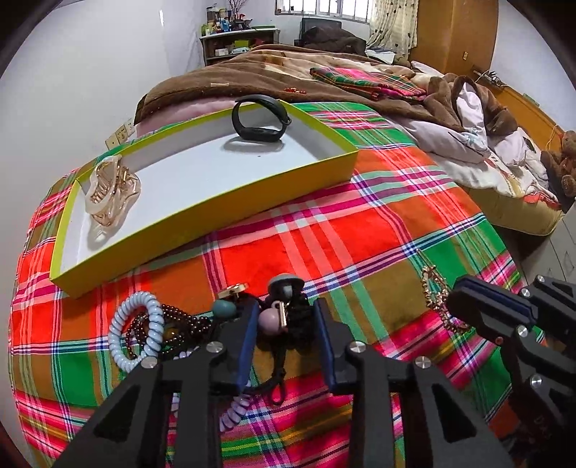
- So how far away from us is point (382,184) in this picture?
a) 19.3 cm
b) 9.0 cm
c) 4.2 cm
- a) 19.3 cm
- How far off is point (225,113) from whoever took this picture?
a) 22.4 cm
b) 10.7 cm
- a) 22.4 cm
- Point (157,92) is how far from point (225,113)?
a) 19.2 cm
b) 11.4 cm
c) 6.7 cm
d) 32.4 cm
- d) 32.4 cm
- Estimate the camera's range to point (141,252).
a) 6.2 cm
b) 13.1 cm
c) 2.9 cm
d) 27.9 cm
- b) 13.1 cm
